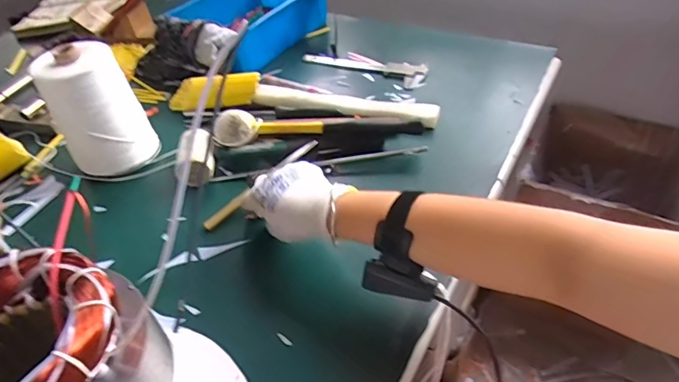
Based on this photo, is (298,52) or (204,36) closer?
(204,36)

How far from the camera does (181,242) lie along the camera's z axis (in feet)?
1.853

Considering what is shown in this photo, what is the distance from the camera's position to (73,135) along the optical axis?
63.3cm

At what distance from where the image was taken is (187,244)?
563 mm

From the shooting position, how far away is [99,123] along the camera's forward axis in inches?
24.42

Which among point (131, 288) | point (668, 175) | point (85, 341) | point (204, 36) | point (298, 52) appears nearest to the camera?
point (85, 341)

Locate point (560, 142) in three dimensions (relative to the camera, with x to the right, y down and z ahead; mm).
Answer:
(619, -137, 1299)

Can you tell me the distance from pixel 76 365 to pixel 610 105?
1.697m

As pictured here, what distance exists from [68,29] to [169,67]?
32.6 centimetres

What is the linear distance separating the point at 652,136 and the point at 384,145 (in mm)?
873

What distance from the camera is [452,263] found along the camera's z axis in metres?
0.387

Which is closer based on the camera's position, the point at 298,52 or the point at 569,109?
the point at 298,52

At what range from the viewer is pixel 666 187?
4.059 feet

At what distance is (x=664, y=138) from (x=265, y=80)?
100.3 cm

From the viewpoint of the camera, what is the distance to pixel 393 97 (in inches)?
30.02

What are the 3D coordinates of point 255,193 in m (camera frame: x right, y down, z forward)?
(-0.089, 0.003, 0.494)

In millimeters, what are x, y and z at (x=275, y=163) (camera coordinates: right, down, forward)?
(-89, -38, 647)

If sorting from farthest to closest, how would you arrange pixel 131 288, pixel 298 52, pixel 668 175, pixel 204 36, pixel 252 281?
pixel 668 175 > pixel 298 52 > pixel 204 36 > pixel 252 281 > pixel 131 288

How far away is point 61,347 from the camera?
0.822 ft

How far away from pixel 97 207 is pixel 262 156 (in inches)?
9.05

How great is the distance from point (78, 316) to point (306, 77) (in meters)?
0.661

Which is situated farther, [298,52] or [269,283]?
[298,52]

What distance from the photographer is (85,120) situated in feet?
2.024
